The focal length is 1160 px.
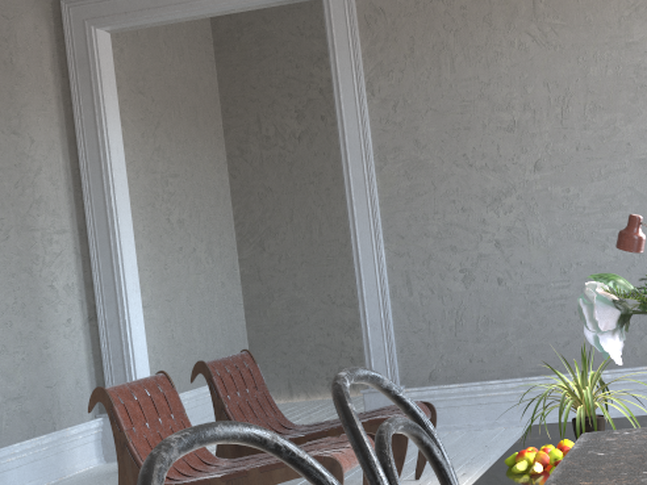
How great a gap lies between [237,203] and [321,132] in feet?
3.11

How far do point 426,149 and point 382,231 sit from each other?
0.57 metres

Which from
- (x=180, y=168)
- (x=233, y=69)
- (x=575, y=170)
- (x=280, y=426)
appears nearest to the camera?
(x=280, y=426)

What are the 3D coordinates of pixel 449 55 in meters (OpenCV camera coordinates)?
(0.75, -1.12, 6.95)

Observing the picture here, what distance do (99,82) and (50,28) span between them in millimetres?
468

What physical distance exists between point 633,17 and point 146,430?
3679 millimetres

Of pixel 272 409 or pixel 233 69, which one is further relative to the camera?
pixel 233 69

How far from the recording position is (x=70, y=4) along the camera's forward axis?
7780 mm

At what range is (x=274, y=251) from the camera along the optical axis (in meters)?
9.90

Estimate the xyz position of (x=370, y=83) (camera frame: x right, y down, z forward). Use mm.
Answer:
(285, -967, 7120)

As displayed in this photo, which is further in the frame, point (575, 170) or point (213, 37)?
point (213, 37)

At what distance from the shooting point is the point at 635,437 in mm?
1858

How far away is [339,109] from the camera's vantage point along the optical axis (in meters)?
7.17

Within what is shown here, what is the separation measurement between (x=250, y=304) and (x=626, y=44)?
4460mm

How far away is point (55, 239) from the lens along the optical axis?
298 inches

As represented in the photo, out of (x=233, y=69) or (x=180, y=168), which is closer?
(x=180, y=168)

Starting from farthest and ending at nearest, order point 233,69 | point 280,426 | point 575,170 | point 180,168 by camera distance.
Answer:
point 233,69, point 180,168, point 575,170, point 280,426

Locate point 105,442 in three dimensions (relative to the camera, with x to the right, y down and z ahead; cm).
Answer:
(-137, 128, 772)

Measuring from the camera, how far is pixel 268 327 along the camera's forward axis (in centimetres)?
993

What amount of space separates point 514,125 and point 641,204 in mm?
882

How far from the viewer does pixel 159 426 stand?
4.85 metres

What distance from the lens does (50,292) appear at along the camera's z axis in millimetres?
7443

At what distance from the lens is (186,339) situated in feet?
29.5
